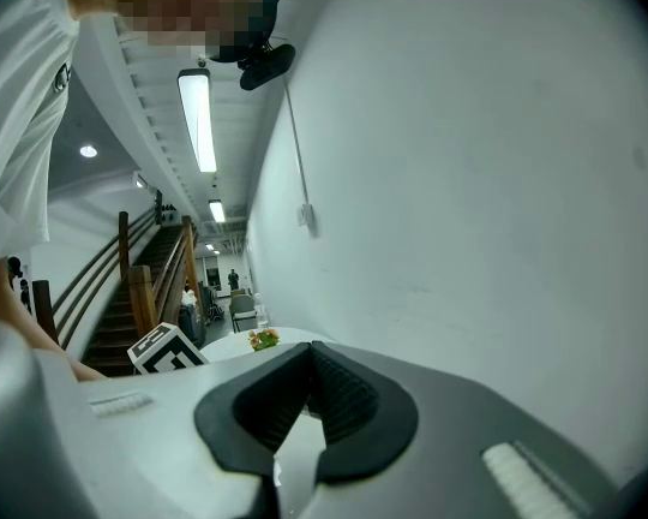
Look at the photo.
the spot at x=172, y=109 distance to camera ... 98 cm
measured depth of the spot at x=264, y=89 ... 113 cm
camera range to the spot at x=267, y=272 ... 215 cm
